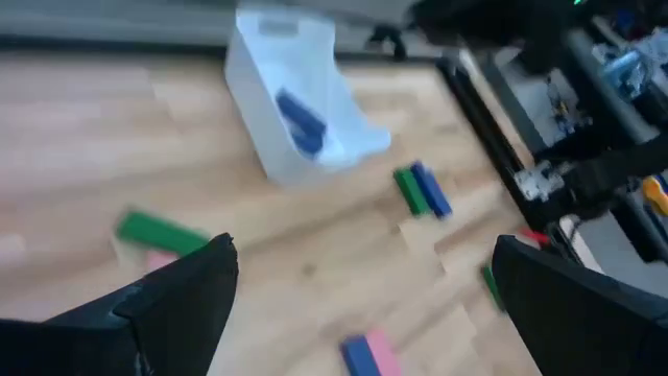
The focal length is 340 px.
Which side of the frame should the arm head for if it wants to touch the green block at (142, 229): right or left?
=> left
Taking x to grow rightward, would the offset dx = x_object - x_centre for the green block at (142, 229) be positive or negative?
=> negative
